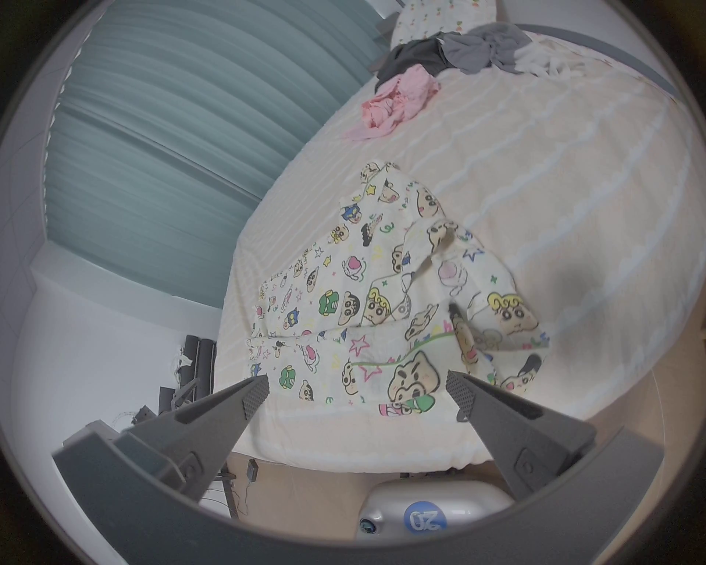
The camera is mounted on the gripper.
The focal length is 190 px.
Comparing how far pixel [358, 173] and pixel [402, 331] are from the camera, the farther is pixel [358, 173].
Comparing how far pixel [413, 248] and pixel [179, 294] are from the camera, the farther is pixel [179, 294].
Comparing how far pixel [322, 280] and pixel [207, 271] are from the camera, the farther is pixel [207, 271].
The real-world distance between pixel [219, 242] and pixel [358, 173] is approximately 173 cm.
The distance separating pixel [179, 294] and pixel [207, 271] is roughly 59 cm.
